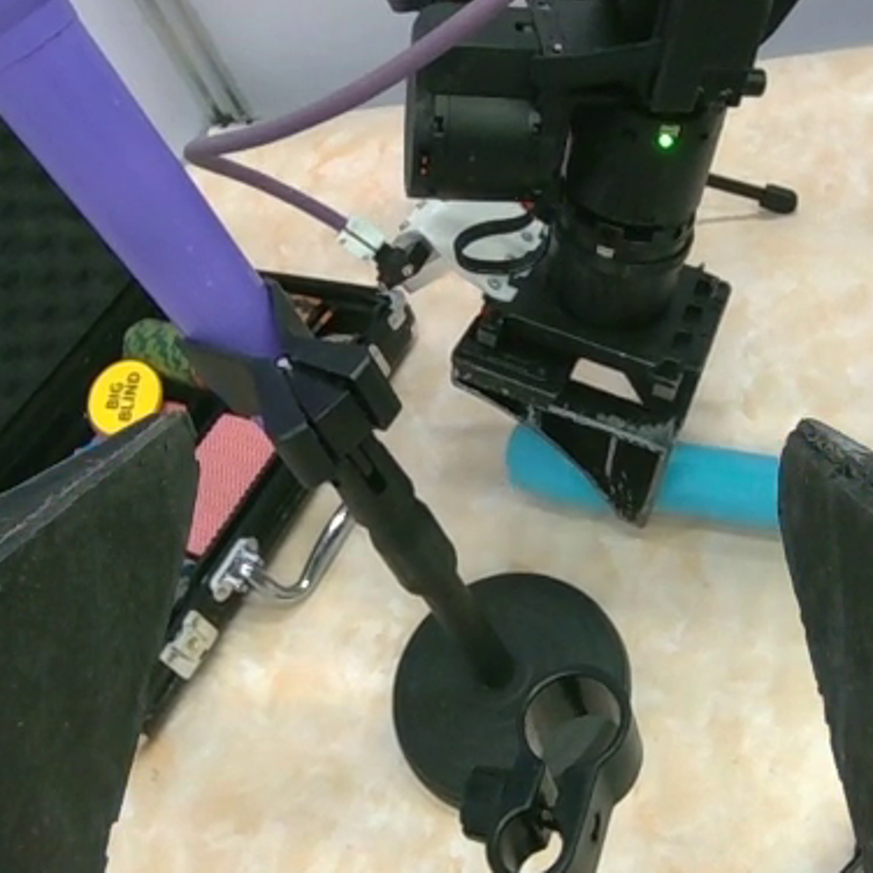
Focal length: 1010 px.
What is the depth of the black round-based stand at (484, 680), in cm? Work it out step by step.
True span ≈ 10.7 cm
Edges: (400, 739), (597, 604)
Apparent span = √((597 - 400)² + (739 - 604)²) = 239 px
Depth = focal length × true span / apparent span = 1010 × 10.7 / 239 = 45.2 cm
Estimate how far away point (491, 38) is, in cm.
35.0
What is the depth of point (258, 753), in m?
0.480
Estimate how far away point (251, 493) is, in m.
0.541
